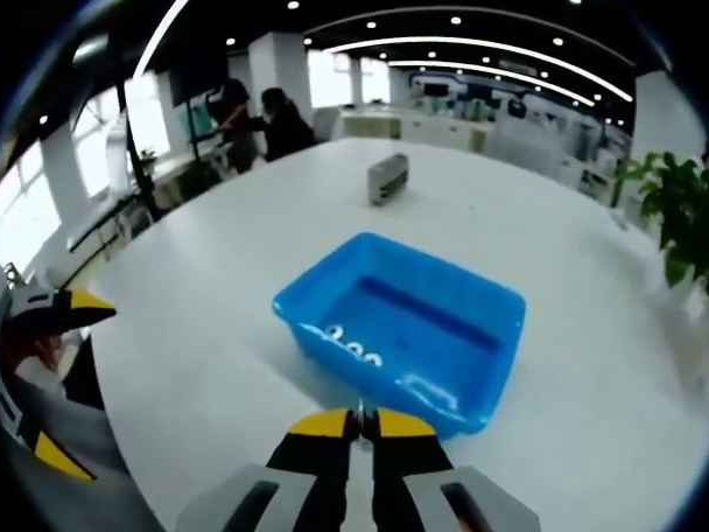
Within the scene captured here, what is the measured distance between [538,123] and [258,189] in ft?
16.997

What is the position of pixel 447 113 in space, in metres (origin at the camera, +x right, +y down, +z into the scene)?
(1.685, -2.879, 3.739)

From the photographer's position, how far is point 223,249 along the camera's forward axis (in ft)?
1.163

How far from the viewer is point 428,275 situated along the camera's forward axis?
21.7 cm

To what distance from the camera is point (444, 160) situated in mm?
683

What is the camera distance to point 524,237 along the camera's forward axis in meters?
0.336

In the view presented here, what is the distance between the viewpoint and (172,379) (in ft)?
0.585

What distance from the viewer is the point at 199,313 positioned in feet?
0.818

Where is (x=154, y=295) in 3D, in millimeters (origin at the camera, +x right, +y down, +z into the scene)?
(-302, 37, 280)

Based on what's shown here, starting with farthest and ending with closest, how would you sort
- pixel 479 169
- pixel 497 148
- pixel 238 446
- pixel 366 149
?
pixel 497 148 > pixel 366 149 > pixel 479 169 > pixel 238 446

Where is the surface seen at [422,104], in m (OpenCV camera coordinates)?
(1.199, -2.961, 3.664)

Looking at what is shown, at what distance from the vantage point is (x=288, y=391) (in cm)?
17.7

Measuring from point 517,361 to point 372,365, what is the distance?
0.146m

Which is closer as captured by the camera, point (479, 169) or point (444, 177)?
point (444, 177)

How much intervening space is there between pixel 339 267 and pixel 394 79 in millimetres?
6132

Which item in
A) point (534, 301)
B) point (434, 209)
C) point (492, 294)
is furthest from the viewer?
point (434, 209)

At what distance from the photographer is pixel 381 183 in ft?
1.293

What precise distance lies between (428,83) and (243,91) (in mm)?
3365

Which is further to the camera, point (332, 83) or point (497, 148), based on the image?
point (332, 83)

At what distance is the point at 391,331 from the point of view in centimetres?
21.5

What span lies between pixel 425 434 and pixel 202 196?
762mm

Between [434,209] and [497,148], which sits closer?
[434,209]

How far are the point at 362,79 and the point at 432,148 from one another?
5041 millimetres
